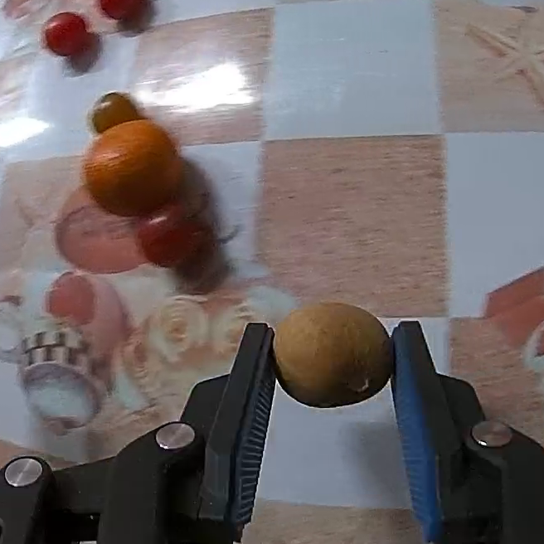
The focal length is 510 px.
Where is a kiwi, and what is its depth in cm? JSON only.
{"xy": [335, 354], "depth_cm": 10.4}
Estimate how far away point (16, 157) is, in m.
0.21
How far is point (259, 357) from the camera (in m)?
0.10
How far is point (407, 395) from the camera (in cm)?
9.0
